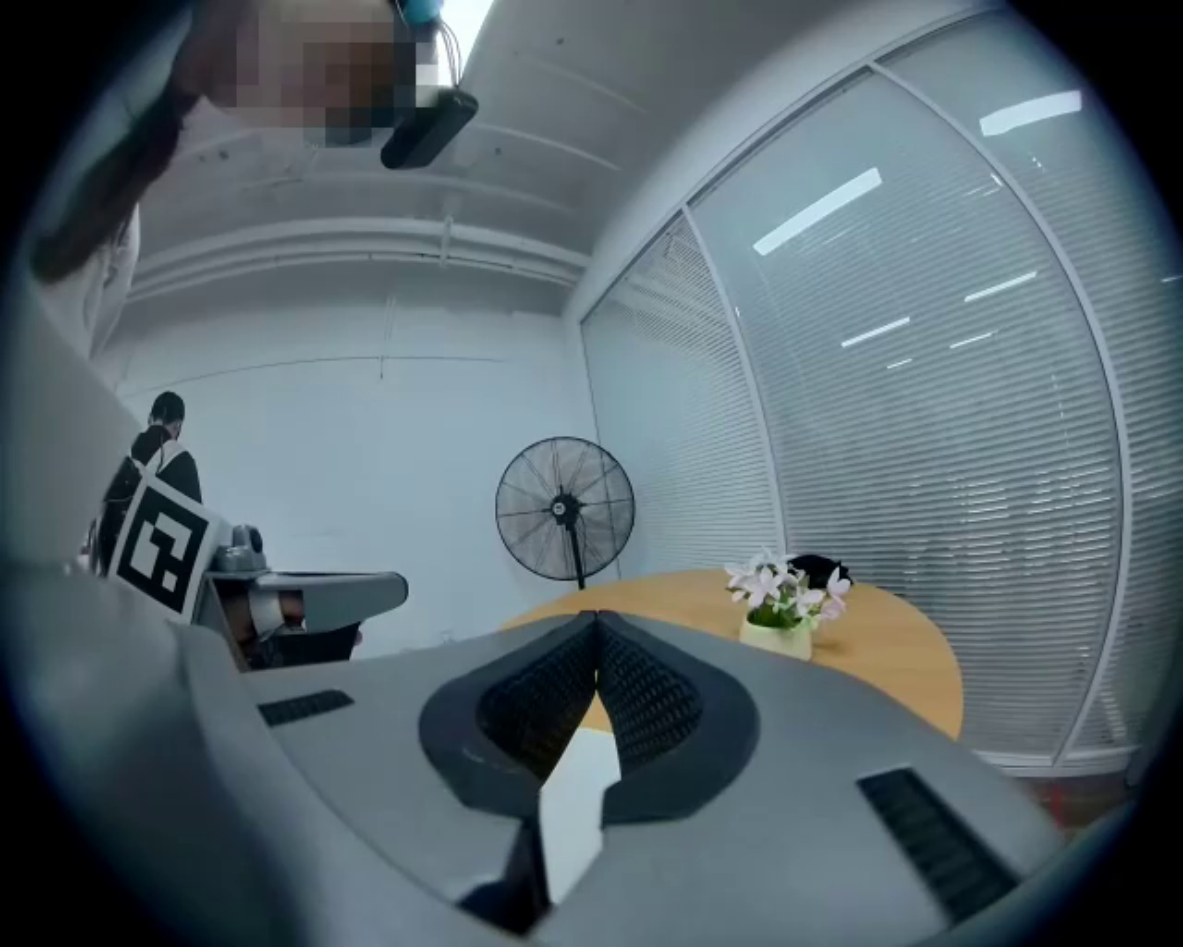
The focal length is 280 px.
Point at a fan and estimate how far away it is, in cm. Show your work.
Location: (564, 494)
Opposite edges: (515, 558), (615, 459)
Size in the image = √((615 - 515)² + (558 - 459)²) = 141 px
Physical size ≈ 78.8 cm
Depth = focal length × physical size / size in the image = 280 × 78.8 / 141 = 156.5 cm
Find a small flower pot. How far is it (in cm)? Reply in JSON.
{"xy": [795, 642], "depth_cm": 33.5}
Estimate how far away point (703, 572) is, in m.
0.960
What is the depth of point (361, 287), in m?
1.444
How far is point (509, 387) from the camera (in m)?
1.851
